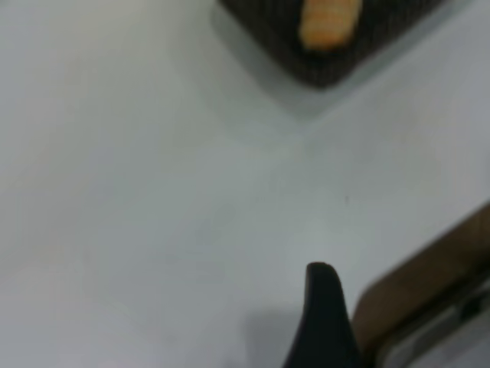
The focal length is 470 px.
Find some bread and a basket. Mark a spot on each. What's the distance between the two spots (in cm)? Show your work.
Bread: at (329, 24), depth ≈ 45.6 cm
Basket: at (321, 70), depth ≈ 46.0 cm
Offset in the image plane ≈ 4.3 cm
Depth offset = 46.0 - 45.6 = 0.4 cm
Straight-line distance = √(offset in the image plane² + depth offset²) = √(4.3² + 0.4²) = 4.3 cm
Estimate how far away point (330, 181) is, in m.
0.51
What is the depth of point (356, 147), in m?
0.52
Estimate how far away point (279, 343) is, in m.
0.49
